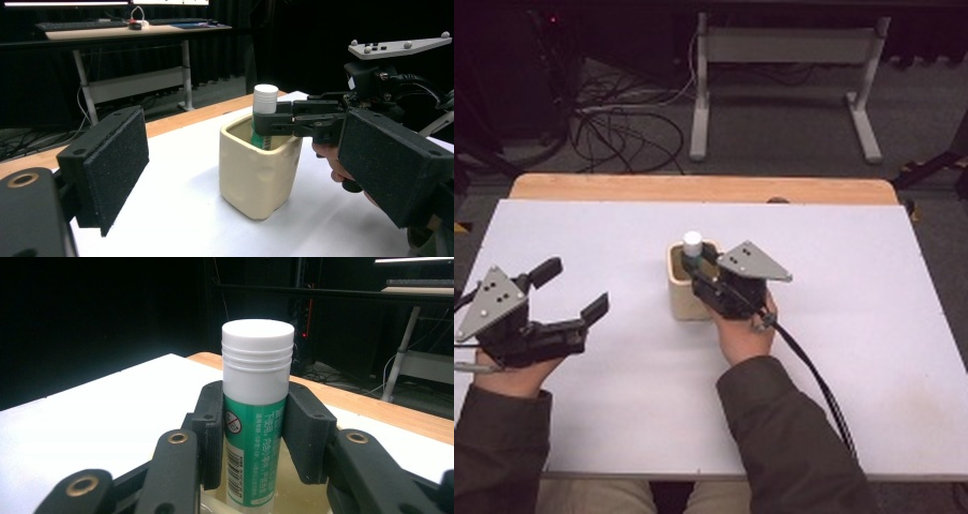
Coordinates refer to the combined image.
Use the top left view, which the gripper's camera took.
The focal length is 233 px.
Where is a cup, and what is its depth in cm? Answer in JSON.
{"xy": [257, 176], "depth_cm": 25.3}
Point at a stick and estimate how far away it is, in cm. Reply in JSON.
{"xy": [265, 104], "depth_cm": 25.9}
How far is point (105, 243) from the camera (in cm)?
26.4
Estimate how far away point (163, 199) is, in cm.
32.3
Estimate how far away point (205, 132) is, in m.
0.491
